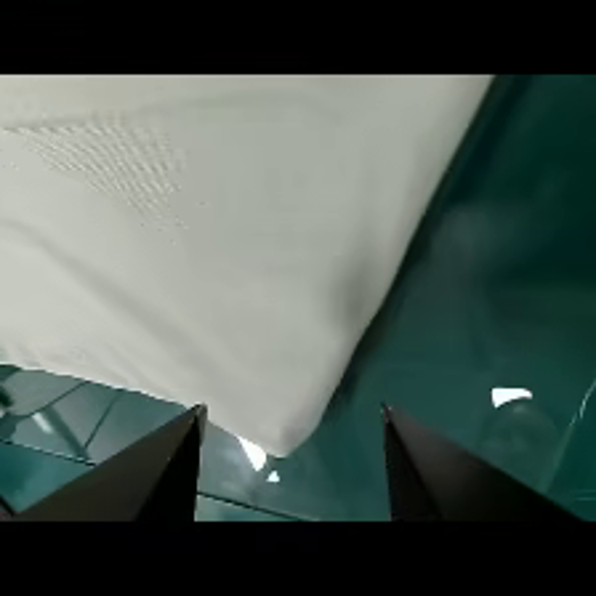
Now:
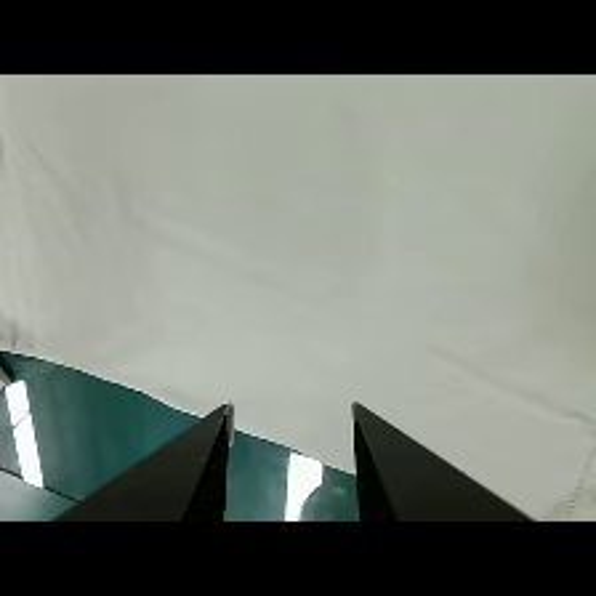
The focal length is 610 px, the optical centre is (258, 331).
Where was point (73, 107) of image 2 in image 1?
out of view
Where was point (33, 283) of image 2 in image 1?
out of view
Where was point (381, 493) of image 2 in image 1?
on the gripper
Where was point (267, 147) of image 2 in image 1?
out of view
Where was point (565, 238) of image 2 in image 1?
out of view
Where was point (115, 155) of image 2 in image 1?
out of view
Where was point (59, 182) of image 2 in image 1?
out of view
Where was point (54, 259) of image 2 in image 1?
out of view
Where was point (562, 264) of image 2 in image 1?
out of view
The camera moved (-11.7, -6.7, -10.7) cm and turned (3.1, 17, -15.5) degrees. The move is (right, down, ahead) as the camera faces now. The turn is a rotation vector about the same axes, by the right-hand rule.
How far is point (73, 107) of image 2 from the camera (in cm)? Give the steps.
In image 1: out of view, so can't triangulate
Depth by eye ≈ 32.4 cm
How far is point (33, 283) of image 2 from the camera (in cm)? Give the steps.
In image 1: out of view, so can't triangulate
Depth by eye ≈ 40.1 cm
